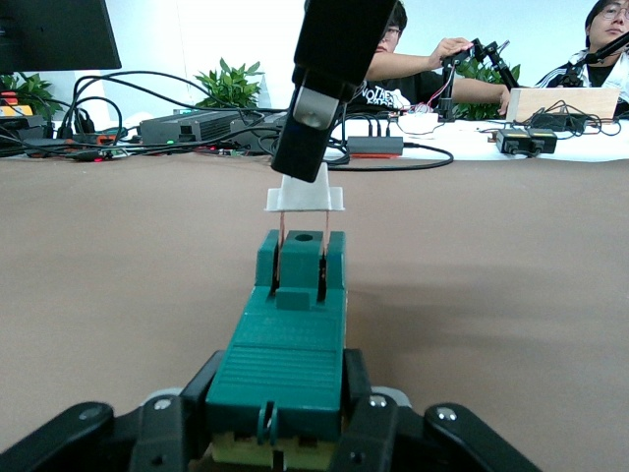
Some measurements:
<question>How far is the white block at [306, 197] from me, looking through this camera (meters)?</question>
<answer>Seen from the camera, the white block at [306, 197] lies at a depth of 0.191m.</answer>
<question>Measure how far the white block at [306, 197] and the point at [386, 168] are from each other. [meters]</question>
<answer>The distance separating the white block at [306, 197] and the point at [386, 168] is roughly 0.364m.</answer>
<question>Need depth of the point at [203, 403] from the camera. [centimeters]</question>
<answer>The point at [203, 403] is at a depth of 12.3cm.</answer>
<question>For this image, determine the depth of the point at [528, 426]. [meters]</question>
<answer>From the viewpoint of this photo, the point at [528, 426] is 0.145m away.</answer>
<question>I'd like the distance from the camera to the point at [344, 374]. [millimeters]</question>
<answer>In this image, the depth of the point at [344, 374] is roughly 139mm.</answer>
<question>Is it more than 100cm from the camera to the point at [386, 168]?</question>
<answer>Nope.</answer>
